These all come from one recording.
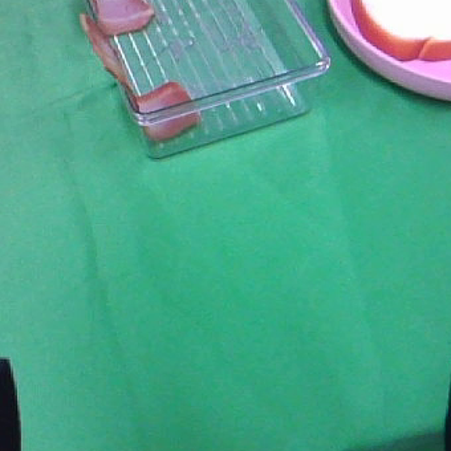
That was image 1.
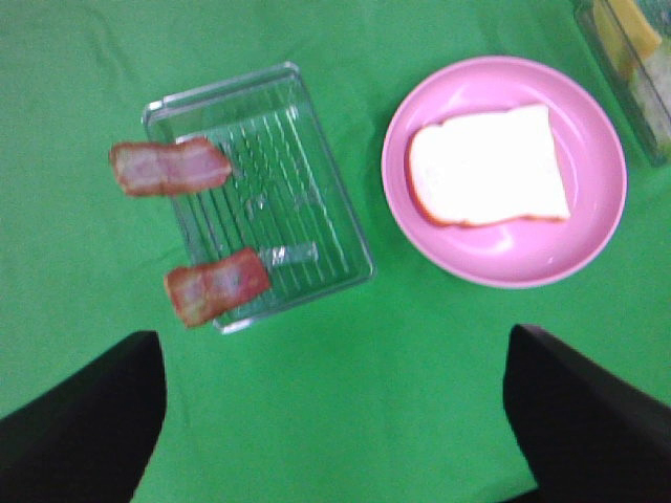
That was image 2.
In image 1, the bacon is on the left.
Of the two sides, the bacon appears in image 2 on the left.
